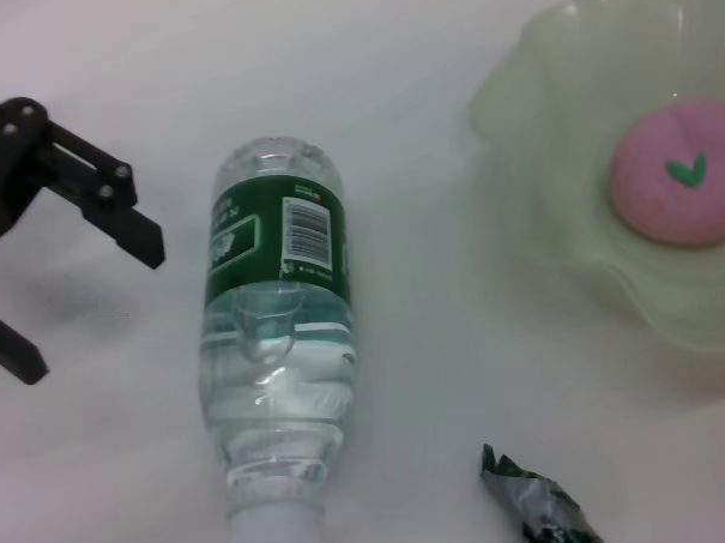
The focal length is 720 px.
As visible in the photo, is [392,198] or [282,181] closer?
[282,181]

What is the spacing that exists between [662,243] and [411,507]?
6.56 inches

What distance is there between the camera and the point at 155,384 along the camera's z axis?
31.5 cm

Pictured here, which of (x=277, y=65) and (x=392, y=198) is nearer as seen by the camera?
(x=392, y=198)

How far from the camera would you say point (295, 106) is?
41.1cm

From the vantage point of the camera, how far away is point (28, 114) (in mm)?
262

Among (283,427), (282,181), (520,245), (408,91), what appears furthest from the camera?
(408,91)

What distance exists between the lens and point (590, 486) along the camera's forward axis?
27.7cm

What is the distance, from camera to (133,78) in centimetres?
43.2

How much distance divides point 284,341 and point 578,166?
18.4cm

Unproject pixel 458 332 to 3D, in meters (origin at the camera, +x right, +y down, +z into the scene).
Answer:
(0.042, 0.027, 0.320)

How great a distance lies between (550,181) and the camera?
0.351 m

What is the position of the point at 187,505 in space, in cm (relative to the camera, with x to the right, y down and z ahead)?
(-6.7, 9.0, 28.4)

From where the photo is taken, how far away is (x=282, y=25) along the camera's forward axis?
1.486ft

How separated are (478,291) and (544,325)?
3.3 cm

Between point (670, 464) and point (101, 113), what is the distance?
0.341 metres

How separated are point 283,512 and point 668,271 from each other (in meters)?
0.203

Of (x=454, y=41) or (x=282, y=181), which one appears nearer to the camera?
(x=282, y=181)

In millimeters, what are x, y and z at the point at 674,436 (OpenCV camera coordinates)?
(123, 65, 286)

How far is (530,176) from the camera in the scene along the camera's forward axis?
1.066ft

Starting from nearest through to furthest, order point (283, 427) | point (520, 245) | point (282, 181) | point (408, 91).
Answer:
point (283, 427) → point (282, 181) → point (520, 245) → point (408, 91)

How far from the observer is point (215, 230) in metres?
0.301

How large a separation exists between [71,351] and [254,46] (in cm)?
21.7
